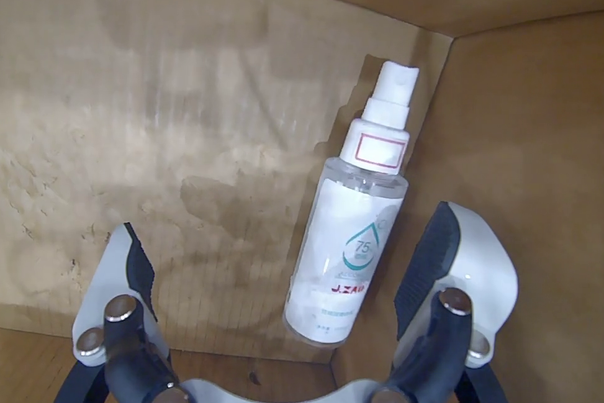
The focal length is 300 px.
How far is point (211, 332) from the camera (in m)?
0.193
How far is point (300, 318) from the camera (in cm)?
15.5
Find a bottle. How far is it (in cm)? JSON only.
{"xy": [362, 187], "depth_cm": 12.8}
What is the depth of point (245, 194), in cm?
15.8
